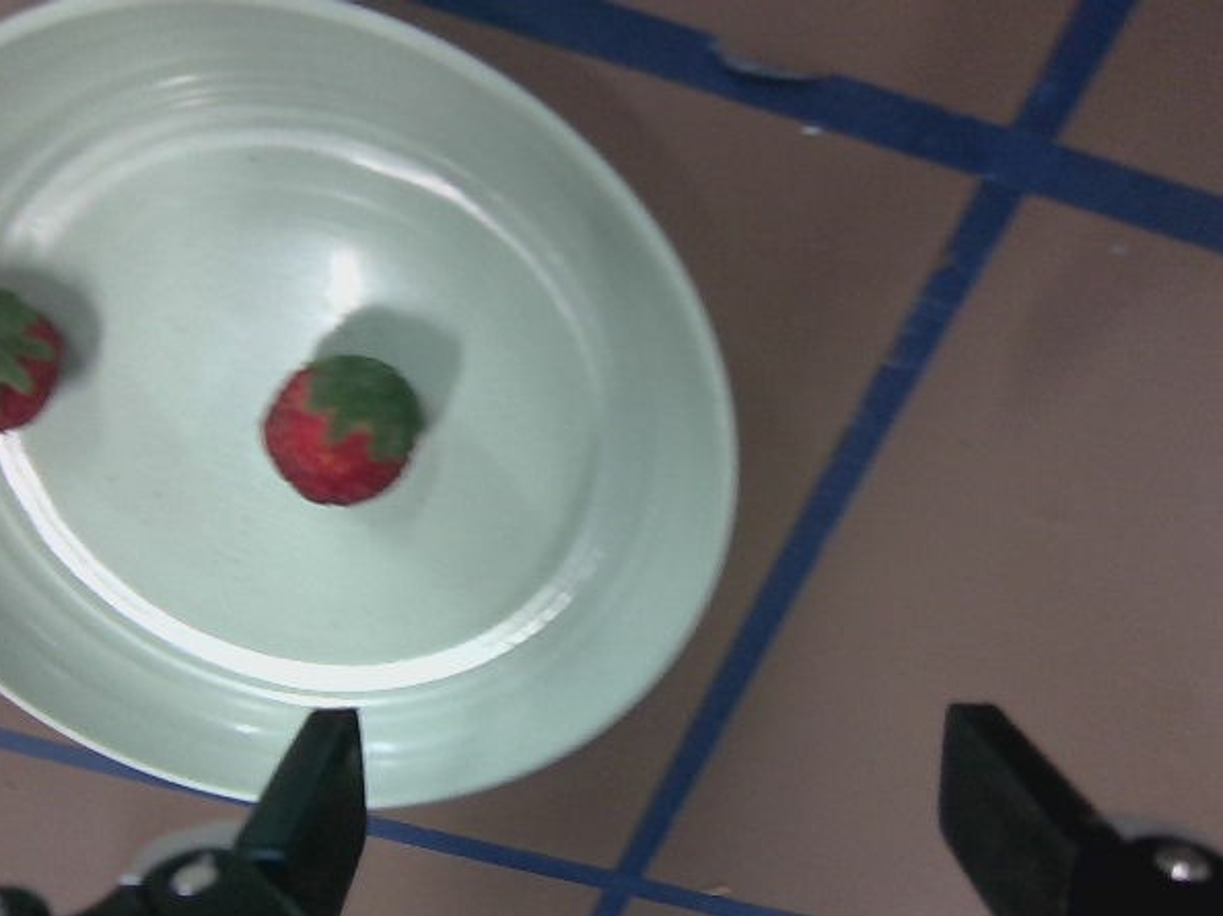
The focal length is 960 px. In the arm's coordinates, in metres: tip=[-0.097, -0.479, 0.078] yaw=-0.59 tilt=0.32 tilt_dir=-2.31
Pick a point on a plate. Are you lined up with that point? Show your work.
Plate: at (231, 190)
Going straight down, the gripper lands at: (649, 519)
Error right in the picture ≈ -0.083 m
Error up in the picture ≈ 0.072 m
Picture right, in the arm's axes = (cos(yaw), sin(yaw)) = (cos(-0.59), sin(-0.59)) = (0.831, -0.556)
Picture up, in the arm's axes = (-sin(yaw), cos(yaw)) = (0.556, 0.831)
Move = error right × picture right + error up × picture up = -0.083 × (0.831, -0.556) + 0.072 × (0.556, 0.831) = (-0.029, 0.106) m
New position = tip + move = (-0.097, -0.479) + (-0.029, 0.106) = (-0.126, -0.373) m
Distance to move = √((-0.029)² + 0.106²) = 0.110 m
Lined up (within 0.02 m)? 0.110 ≥ 0.02, so no
